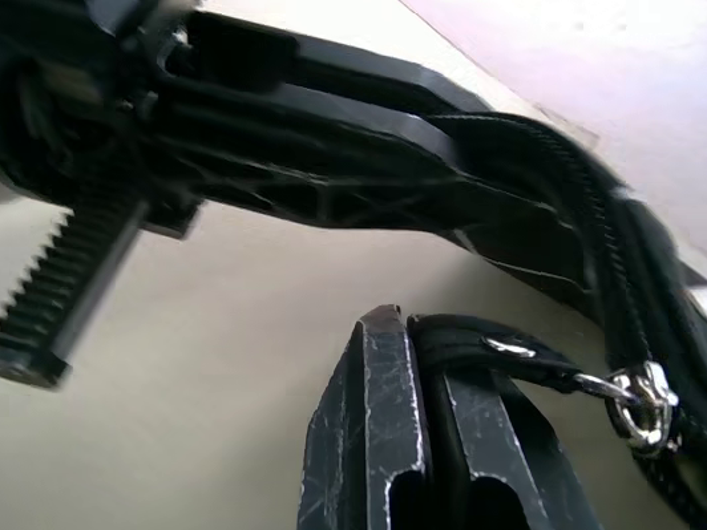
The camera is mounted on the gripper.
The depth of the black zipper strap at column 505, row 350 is 2.9 inches.
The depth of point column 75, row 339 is 3.8 inches.
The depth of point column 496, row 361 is 2.8 inches.
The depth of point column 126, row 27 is 3.4 inches.
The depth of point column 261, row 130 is 3.7 inches.
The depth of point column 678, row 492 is 2.5 inches.
